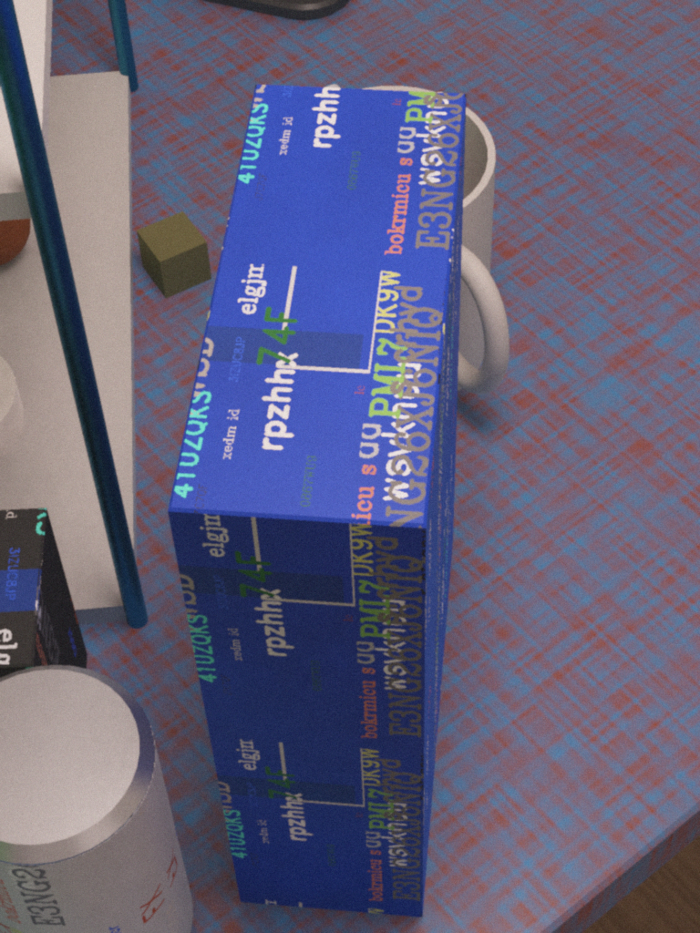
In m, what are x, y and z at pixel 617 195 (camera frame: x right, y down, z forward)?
(0.126, -0.128, 0.828)

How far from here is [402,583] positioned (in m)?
0.45

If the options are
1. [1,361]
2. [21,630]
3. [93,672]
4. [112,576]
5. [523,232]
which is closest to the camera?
[93,672]

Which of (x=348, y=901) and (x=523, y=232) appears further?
(x=523, y=232)

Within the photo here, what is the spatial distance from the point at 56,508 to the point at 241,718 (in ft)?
0.74

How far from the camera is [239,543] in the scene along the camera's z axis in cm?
44.0

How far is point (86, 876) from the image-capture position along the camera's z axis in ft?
1.67

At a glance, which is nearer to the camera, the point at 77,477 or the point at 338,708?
the point at 338,708

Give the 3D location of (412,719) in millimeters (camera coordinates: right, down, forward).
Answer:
(18, 72, 501)

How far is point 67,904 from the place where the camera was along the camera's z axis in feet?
1.71

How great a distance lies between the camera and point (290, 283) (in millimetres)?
478

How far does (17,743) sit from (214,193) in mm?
385

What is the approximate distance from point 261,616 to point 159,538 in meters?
0.25

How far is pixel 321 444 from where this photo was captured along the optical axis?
1.454 ft

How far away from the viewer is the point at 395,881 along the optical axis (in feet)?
1.93

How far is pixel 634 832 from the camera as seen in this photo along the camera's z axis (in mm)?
626

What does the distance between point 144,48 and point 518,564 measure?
1.215 ft
